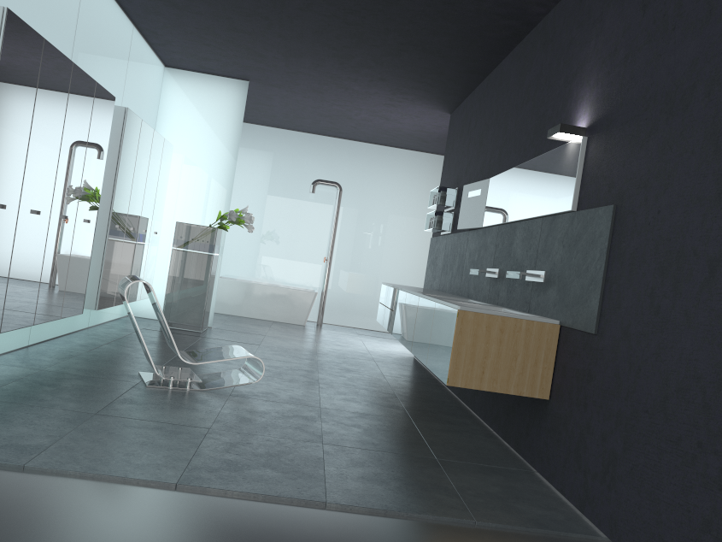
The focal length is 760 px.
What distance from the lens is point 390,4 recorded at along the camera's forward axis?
7.28 m

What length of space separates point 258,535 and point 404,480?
1395 mm

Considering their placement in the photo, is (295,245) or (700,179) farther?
(295,245)

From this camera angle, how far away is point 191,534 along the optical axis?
3.33m

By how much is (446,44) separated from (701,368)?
571cm

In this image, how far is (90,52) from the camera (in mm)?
7932

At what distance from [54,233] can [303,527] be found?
4.02 m

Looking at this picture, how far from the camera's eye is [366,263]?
1548 centimetres

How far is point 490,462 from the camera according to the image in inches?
213

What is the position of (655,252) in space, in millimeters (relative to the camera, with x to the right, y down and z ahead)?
(1565, -98, 3992)

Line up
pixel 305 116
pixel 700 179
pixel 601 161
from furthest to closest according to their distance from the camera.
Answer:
pixel 305 116
pixel 601 161
pixel 700 179

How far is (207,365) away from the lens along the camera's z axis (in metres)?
7.91

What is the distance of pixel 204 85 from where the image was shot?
11434 mm

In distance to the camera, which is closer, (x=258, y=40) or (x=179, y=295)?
(x=258, y=40)

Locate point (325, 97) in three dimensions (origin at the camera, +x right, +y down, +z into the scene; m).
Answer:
(-0.54, -2.71, 11.81)

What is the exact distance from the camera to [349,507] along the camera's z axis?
157 inches

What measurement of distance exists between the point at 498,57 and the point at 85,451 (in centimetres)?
618

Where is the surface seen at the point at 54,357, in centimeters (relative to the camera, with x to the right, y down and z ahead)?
(-282, 80, 703)

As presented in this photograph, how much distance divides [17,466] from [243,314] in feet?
33.8

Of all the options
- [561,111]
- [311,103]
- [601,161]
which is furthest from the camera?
[311,103]

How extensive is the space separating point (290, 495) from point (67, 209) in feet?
12.9

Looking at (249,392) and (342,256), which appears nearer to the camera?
(249,392)

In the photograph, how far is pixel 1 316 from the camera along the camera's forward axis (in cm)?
564
